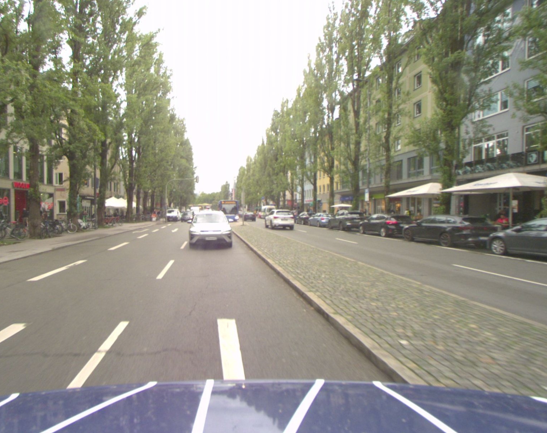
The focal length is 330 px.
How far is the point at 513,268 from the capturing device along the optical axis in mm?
10754

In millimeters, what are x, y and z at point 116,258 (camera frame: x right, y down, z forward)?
(-5664, 1509, 10764)

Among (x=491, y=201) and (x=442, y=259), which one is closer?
(x=442, y=259)

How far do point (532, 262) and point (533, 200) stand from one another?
657 inches

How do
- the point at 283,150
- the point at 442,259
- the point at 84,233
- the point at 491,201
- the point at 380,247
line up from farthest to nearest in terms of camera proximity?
the point at 283,150, the point at 491,201, the point at 84,233, the point at 380,247, the point at 442,259

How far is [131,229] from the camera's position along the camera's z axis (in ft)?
88.9

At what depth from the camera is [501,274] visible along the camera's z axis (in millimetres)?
9780

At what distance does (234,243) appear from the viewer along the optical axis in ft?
50.0

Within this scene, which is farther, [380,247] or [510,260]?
[380,247]

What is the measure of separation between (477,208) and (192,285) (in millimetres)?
30848

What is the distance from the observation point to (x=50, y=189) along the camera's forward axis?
3032 centimetres

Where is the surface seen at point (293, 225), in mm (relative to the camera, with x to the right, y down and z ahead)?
(1220, 708, 25647)

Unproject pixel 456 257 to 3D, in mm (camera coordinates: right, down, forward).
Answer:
(6107, 1437, 12827)

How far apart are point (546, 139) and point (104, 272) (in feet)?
64.2

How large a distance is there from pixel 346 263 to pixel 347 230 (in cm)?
1775

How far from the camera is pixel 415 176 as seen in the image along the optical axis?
34264 millimetres

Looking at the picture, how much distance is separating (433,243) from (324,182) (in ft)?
160

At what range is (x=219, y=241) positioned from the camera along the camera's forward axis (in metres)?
13.4

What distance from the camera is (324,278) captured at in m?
7.36

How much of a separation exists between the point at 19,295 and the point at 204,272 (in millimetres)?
4226

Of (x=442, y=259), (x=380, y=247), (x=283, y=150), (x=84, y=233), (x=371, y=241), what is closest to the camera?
(x=442, y=259)

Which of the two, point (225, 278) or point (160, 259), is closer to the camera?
point (225, 278)

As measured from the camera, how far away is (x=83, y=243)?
1598cm
